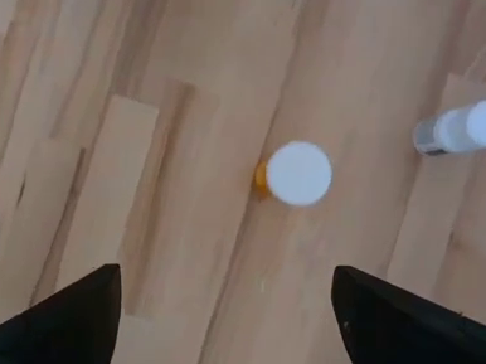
Is the gripper's horizontal pixel coordinate smaller or larger than the small white bottle at (x=470, y=129)'s, when x is measured from the left edge of the camera image?

smaller

Sweeping across the image from its left edge, which of the white cap at (x=300, y=168) or the small white bottle at (x=470, y=129) would the gripper draw level with first?

the white cap

